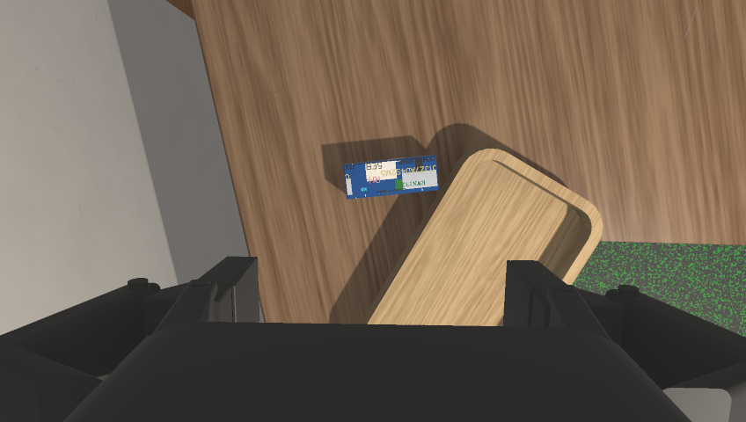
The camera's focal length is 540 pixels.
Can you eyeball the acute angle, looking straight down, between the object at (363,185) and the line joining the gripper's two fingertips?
6°
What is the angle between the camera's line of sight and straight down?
7°
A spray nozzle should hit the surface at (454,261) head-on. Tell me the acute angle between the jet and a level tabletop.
90°
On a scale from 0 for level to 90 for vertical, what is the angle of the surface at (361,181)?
0°
